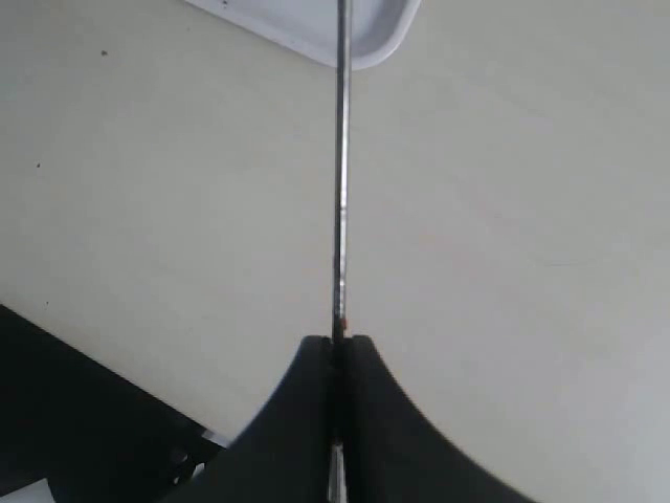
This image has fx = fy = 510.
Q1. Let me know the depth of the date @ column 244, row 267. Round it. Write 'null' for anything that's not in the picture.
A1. null

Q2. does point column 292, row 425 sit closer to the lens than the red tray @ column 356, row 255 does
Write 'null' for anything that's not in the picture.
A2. null

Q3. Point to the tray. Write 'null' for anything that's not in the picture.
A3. column 366, row 43

